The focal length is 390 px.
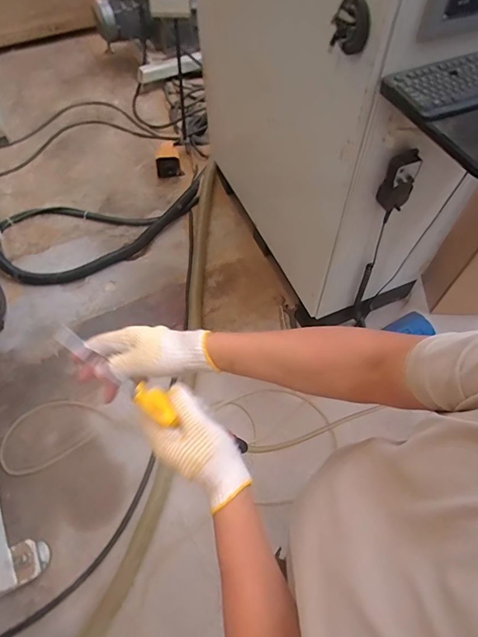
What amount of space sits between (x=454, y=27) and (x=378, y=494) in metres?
0.936

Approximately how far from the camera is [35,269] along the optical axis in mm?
1985

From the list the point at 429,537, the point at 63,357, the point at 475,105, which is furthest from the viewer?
the point at 63,357

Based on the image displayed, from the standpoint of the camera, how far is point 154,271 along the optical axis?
6.421ft

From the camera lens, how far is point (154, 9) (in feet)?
5.519

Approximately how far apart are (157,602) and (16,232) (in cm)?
181.1

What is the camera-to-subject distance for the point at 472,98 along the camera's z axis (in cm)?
77.1

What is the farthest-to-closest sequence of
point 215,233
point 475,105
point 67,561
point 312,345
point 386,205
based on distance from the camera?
point 215,233 → point 67,561 → point 386,205 → point 475,105 → point 312,345

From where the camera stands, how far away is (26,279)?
1.929 metres

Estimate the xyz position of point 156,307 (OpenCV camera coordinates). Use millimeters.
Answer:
(-390, -51, 1897)

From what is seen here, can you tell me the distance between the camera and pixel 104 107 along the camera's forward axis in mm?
2535

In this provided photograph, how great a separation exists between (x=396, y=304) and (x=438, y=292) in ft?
0.639

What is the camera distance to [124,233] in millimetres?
2078

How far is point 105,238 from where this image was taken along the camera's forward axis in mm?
2114

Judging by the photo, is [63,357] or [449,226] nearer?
[449,226]

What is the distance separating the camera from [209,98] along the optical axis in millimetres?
1799

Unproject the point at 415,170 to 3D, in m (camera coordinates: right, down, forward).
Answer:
(0.482, -0.401, 1.043)

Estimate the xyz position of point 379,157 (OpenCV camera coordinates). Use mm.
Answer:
(362, -410, 988)

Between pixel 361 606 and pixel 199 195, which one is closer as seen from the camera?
pixel 361 606

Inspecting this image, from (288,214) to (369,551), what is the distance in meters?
1.365

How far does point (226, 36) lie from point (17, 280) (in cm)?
138.3

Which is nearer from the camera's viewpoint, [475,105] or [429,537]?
[429,537]

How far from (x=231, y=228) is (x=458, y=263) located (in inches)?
42.60
